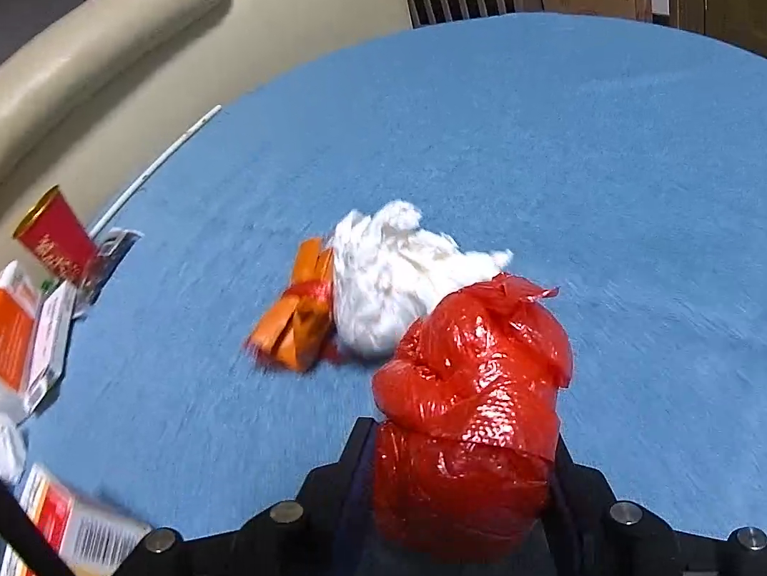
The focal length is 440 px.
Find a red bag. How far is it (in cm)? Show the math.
Position in the image: (468, 388)
Opposite edges: (374, 395), (557, 433)
Apparent size = √((557 − 374)² + (433 − 395)²) = 187 px
Actual size ≈ 4.5 cm
Distance from the camera = focal length × actual size ÷ apparent size = 440 × 4.5 ÷ 187 = 10.6 cm
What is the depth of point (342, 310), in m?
0.16
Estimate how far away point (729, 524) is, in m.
0.11
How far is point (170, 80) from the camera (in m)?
0.43
